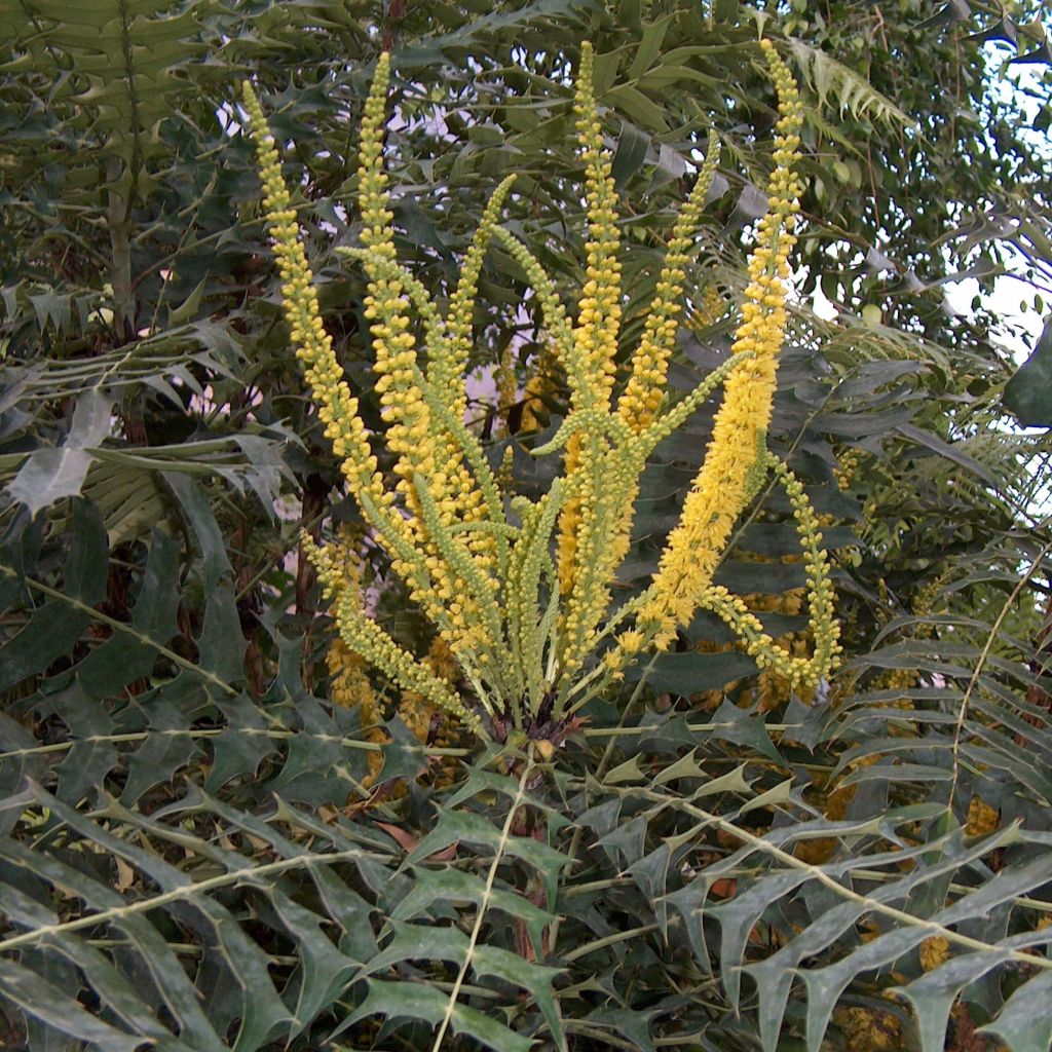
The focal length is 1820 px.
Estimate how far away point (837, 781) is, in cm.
99.2
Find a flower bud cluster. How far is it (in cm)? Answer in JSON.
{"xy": [740, 393], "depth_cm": 86.5}
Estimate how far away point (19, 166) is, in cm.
104.7
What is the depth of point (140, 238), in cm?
106.9
